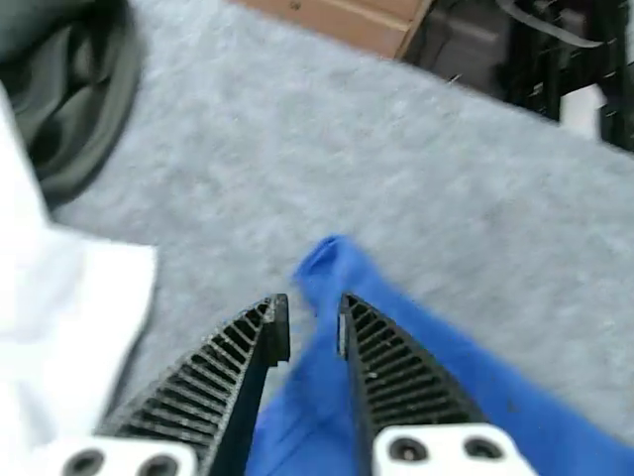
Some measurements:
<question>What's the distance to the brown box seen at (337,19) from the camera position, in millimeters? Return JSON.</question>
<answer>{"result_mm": 768}</answer>
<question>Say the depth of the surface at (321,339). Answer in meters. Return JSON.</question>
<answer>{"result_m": 0.174}</answer>
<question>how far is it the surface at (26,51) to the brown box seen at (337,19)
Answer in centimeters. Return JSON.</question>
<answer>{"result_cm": 66.4}</answer>
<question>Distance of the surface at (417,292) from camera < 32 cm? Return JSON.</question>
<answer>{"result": true}</answer>
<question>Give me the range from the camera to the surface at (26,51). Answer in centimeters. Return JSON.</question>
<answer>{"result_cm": 19.3}</answer>
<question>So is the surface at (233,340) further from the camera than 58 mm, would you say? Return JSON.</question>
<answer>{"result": true}</answer>
